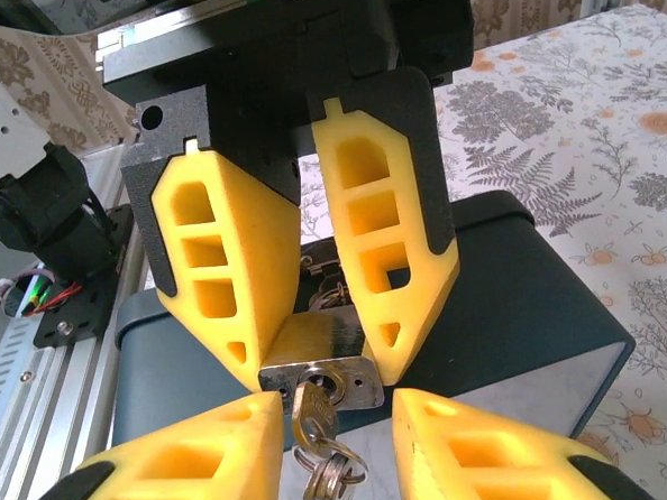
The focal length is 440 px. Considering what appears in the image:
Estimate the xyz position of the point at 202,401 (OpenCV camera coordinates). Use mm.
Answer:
(-40, 47, 135)

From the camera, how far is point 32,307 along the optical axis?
453mm

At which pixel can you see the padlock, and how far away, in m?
[318,362], 0.102 m

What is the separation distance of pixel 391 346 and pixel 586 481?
0.048 metres

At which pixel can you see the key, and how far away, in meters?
(312, 407), 0.097 meters

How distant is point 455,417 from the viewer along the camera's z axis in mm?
76

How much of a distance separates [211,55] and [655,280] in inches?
13.66

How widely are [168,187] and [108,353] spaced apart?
349mm

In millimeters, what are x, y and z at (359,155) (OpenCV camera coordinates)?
(6, -21, 97)

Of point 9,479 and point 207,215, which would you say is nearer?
point 207,215

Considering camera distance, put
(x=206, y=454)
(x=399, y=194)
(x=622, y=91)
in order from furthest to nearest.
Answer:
1. (x=622, y=91)
2. (x=399, y=194)
3. (x=206, y=454)

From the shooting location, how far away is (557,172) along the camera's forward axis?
41.8cm

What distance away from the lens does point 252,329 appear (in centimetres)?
10.7

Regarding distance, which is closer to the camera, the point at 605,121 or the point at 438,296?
the point at 438,296

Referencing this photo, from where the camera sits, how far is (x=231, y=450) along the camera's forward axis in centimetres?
6.8

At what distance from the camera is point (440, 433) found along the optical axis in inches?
2.79

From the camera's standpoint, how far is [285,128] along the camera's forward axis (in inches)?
5.37

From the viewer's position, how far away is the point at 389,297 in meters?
0.098
